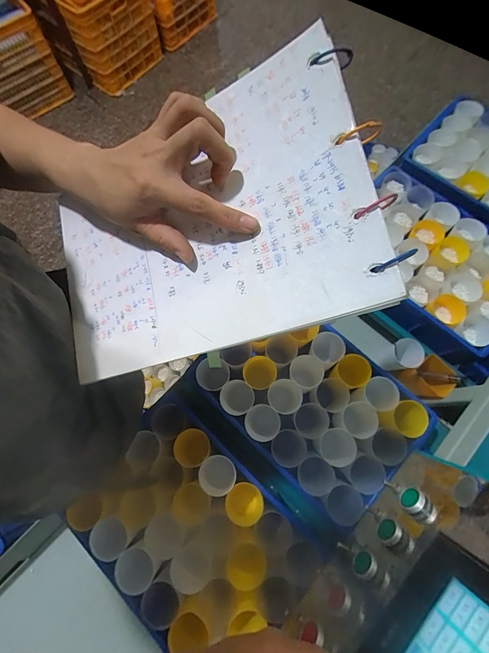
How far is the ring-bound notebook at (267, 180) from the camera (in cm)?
24.7
